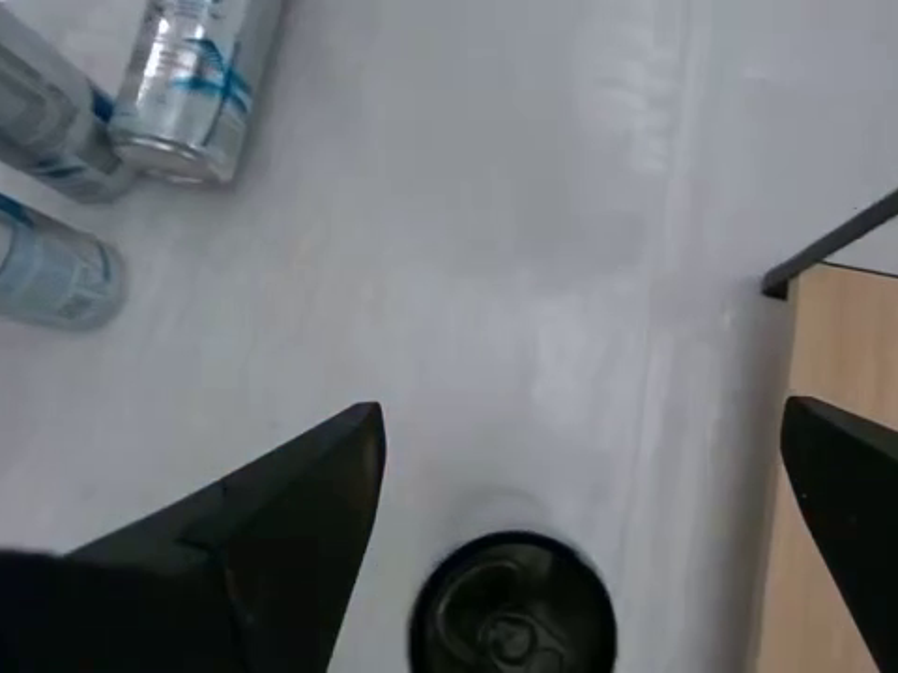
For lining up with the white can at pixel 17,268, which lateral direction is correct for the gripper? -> Left.
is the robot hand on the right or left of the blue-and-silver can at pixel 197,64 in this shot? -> Right.
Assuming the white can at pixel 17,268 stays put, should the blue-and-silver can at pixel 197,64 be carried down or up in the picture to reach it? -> Down.
